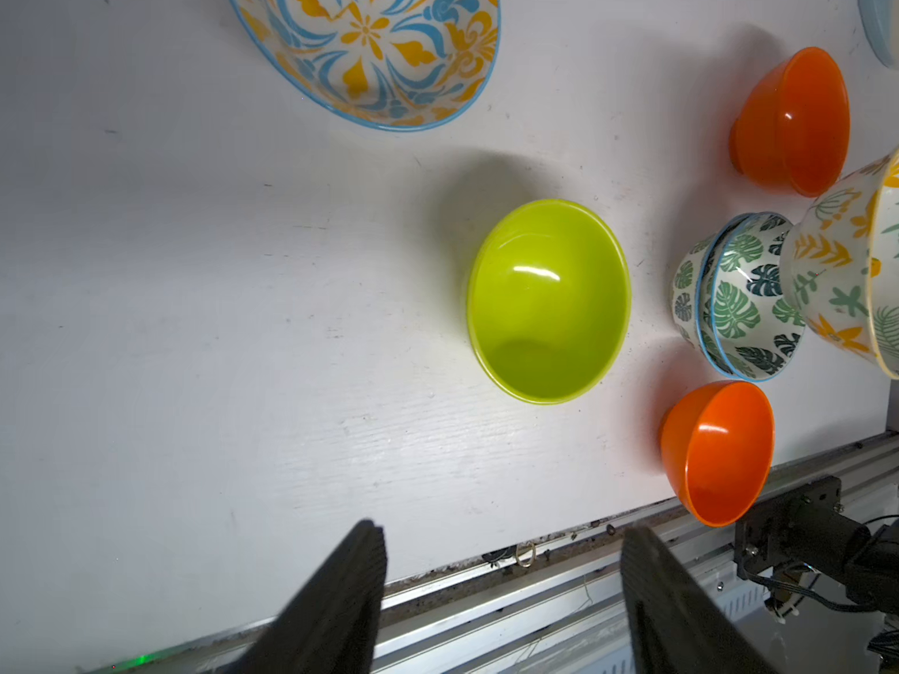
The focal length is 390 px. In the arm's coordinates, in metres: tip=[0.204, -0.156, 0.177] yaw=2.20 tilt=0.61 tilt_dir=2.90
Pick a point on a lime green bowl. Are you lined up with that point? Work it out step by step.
Lime green bowl: pixel (550, 272)
Where the gripper would land if it went straight down: (382, 385)
Gap right in the image ≈ 0.108 m
Gap up in the image ≈ 0.066 m
Image right, in the arm's axes = (cos(yaw), sin(yaw)) = (cos(2.20), sin(2.20)) = (-0.589, 0.808)
Image up, in the arm's axes = (-sin(yaw), cos(yaw)) = (-0.808, -0.589)
Move = gap right × image right + gap up × image up = 0.108 × (-0.589, 0.808) + 0.066 × (-0.808, -0.589) = (-0.117, 0.048) m
Target = tip + move = (0.204, -0.156) + (-0.117, 0.048) = (0.087, -0.108) m
Length of the move = √((-0.117)² + 0.048²) = 0.126 m
Lined up (within 0.02 m)? 0.126 ≥ 0.02, so no
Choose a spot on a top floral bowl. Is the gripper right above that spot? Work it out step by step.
Top floral bowl: pixel (389, 50)
Where the gripper would land if it went straight down: (382, 385)
Gap right in the image ≈ 0.010 m
Gap up in the image ≈ 0.183 m
Image right, in the arm's axes = (cos(yaw), sin(yaw)) = (cos(2.20), sin(2.20)) = (-0.589, 0.808)
Image up, in the arm's axes = (-sin(yaw), cos(yaw)) = (-0.808, -0.589)
Move = gap right × image right + gap up × image up = 0.010 × (-0.589, 0.808) + 0.183 × (-0.808, -0.589) = (-0.154, -0.100) m
Target = tip + move = (0.204, -0.156) + (-0.154, -0.100) = (0.050, -0.256) m
Length of the move = √((-0.154)² + (-0.100)²) = 0.184 m
Lined up (within 0.02 m)? 0.184 ≥ 0.02, so no
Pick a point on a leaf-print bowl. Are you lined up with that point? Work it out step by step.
Leaf-print bowl: pixel (869, 240)
Where the gripper would land if it went straight down: (382, 385)
Gap right in the image ≈ 0.203 m
Gap up in the image ≈ 0.077 m
Image right, in the arm's axes = (cos(yaw), sin(yaw)) = (cos(2.20), sin(2.20)) = (-0.589, 0.808)
Image up, in the arm's axes = (-sin(yaw), cos(yaw)) = (-0.808, -0.589)
Move = gap right × image right + gap up × image up = 0.203 × (-0.589, 0.808) + 0.077 × (-0.808, -0.589) = (-0.182, 0.119) m
Target = tip + move = (0.204, -0.156) + (-0.182, 0.119) = (0.022, -0.037) m
Length of the move = √((-0.182)² + 0.119²) = 0.217 m
Lined up (within 0.02 m)? 0.217 ≥ 0.02, so no
